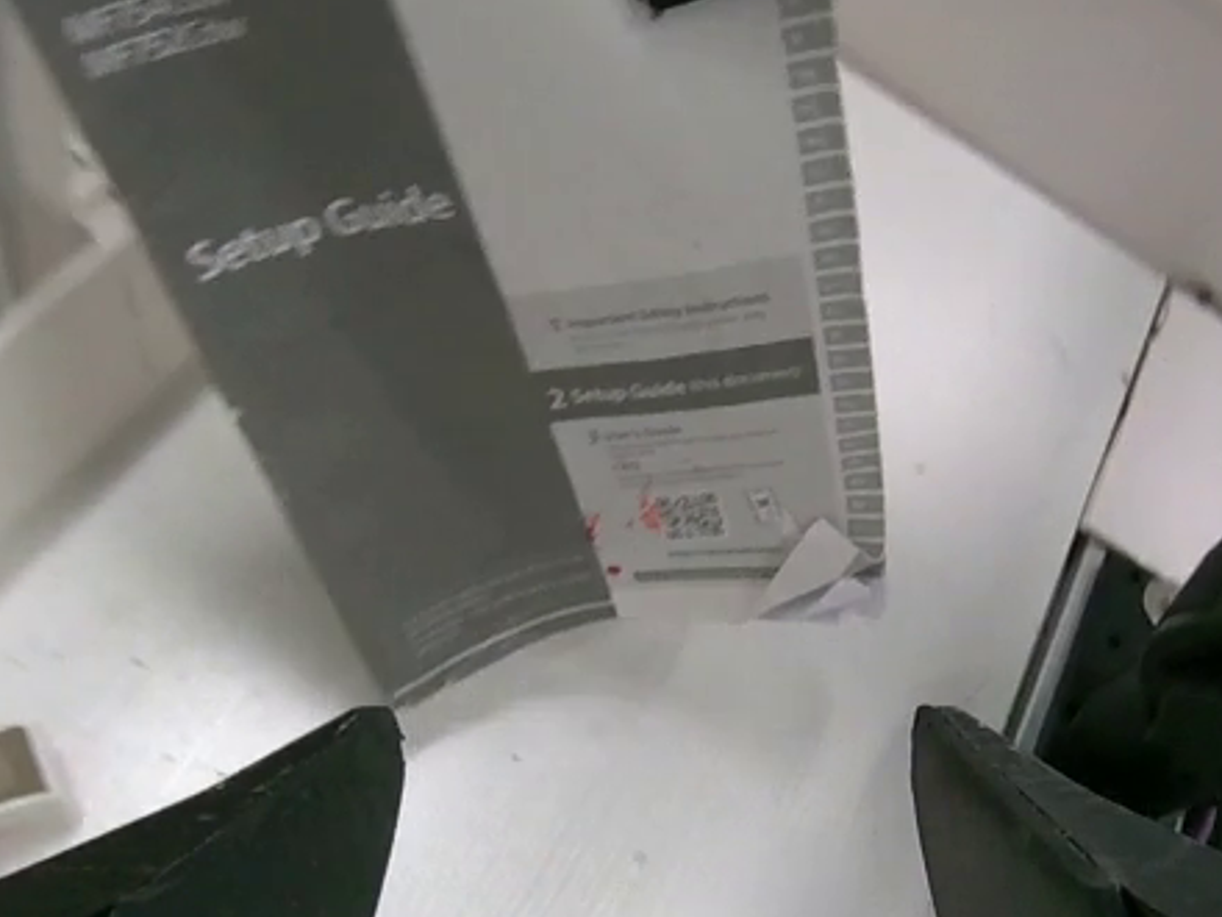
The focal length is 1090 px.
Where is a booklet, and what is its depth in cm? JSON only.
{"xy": [490, 290], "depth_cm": 28.8}
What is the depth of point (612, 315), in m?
0.292
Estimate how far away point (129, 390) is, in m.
0.395
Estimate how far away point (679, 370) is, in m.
0.303
